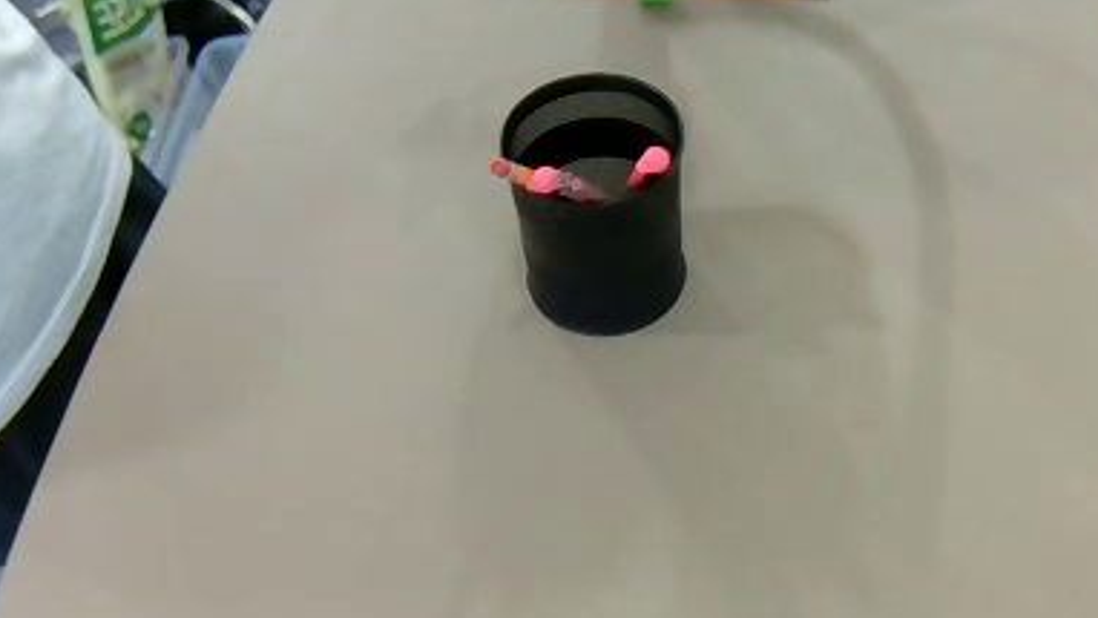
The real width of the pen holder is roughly 7.3 centimetres.
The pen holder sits 47.0 centimetres from the camera.
